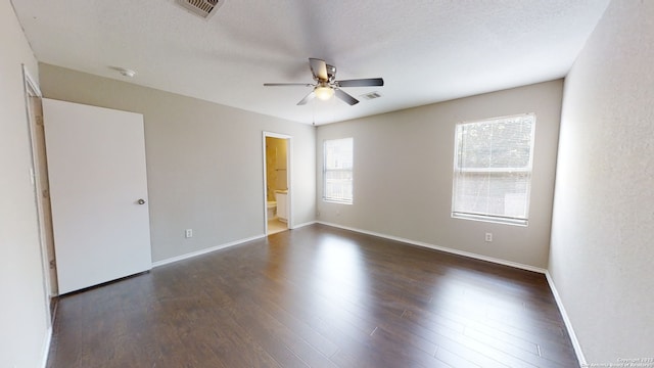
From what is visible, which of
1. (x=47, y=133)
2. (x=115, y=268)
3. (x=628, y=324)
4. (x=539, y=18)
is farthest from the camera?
(x=115, y=268)

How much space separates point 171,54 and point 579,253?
12.8 ft

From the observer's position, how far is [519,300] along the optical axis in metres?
2.25

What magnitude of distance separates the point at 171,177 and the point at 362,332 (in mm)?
3130

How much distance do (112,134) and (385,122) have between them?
158 inches

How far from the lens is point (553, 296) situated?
2.28m

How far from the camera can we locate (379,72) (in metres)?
2.46

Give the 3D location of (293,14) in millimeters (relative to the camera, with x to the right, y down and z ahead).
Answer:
(-237, -1207, 1567)

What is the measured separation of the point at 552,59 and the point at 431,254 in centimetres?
274

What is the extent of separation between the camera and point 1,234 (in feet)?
3.45

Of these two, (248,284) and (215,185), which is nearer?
(248,284)

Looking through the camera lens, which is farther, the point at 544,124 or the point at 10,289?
the point at 544,124

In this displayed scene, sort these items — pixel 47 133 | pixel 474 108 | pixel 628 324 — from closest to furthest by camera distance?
1. pixel 628 324
2. pixel 47 133
3. pixel 474 108

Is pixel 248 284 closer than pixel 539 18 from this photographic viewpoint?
No

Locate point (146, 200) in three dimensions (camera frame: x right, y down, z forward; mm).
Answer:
(-2337, 218, 2846)

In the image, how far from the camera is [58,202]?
89.9 inches

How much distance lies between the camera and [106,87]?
2.60m

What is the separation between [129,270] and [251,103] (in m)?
2.80

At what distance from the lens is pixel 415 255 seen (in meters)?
3.45

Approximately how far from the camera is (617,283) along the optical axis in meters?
1.18

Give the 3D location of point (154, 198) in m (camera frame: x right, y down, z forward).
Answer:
(-2.34, 0.20, 2.99)

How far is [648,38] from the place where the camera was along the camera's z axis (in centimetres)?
103

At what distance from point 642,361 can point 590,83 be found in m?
1.88
